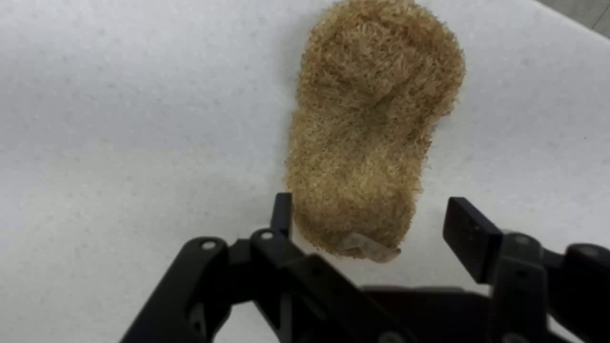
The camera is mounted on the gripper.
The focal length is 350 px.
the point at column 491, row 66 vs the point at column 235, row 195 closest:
the point at column 491, row 66
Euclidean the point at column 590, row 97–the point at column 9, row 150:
31.4 centimetres
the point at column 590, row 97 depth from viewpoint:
17.4 centimetres
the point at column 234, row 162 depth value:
19.7 centimetres
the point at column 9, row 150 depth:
20.2 centimetres
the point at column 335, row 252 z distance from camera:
19.4 centimetres
